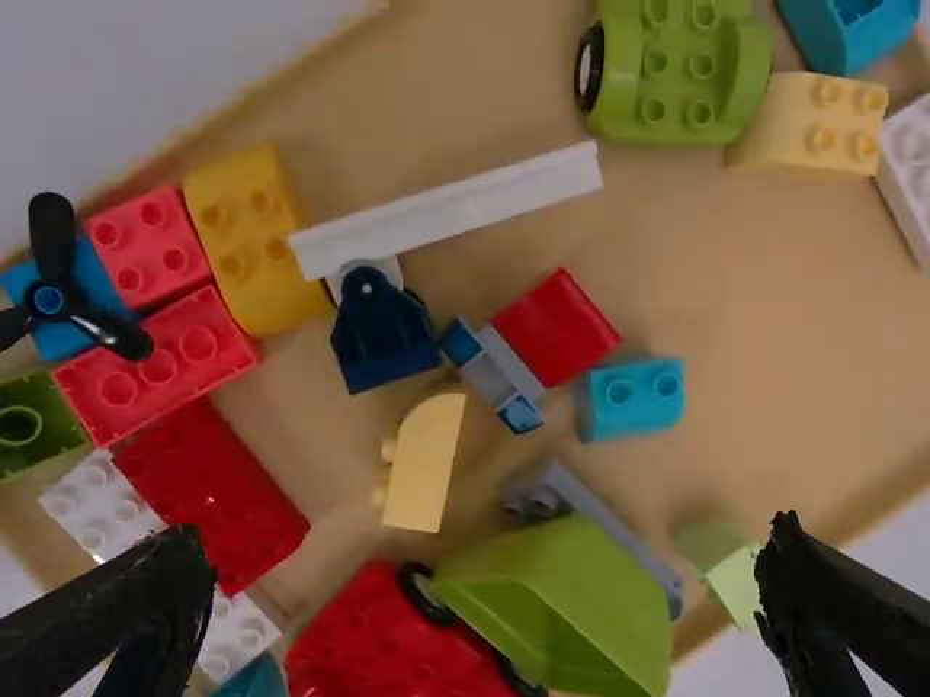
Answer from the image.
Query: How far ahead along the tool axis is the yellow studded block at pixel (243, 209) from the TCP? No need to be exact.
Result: 12 centimeters
